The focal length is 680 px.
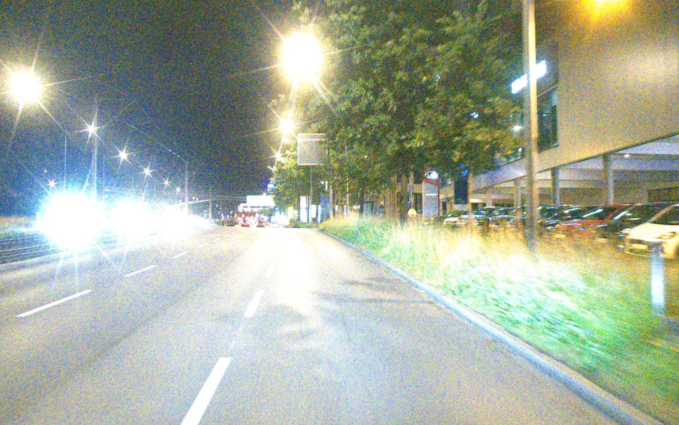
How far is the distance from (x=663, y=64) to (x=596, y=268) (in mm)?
18964

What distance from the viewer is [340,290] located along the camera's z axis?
43.4ft

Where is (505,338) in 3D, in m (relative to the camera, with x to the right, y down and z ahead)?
(2.02, 1.46, 8.32)

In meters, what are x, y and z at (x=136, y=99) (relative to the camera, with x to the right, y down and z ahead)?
(-10.97, -5.80, 36.35)

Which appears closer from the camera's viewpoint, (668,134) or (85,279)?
(85,279)

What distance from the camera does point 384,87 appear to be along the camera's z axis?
23508 millimetres

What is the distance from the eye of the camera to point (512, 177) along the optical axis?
42332 mm

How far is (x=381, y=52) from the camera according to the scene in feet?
72.7

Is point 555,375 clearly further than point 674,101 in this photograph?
No

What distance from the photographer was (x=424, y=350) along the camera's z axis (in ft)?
25.0

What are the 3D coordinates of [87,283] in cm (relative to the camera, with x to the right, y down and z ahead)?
(-509, 137, 1358)

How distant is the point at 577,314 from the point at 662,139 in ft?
85.5

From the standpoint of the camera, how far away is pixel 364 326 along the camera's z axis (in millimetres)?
9077

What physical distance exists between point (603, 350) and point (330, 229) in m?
39.6

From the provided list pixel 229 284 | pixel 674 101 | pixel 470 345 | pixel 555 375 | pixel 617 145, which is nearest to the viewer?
pixel 555 375

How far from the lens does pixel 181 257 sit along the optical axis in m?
21.2

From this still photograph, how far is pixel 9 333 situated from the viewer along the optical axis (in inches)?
325

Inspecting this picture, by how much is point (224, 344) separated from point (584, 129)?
28026 millimetres

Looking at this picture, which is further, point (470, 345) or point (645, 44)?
point (645, 44)

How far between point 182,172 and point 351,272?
2543 inches

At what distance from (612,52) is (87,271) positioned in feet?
77.1

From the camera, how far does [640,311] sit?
7470 mm

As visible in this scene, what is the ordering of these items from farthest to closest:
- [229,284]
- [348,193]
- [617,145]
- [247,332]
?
[348,193] → [617,145] → [229,284] → [247,332]
